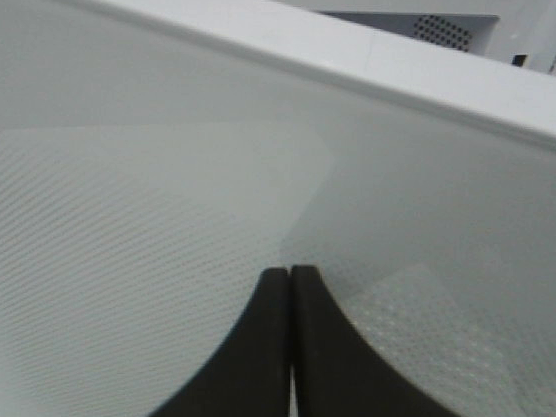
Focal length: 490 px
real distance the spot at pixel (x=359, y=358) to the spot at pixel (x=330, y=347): 5 millimetres
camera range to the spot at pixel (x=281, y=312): 96 millimetres
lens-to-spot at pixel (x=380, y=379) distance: 74 millimetres
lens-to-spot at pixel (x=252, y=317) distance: 95 millimetres
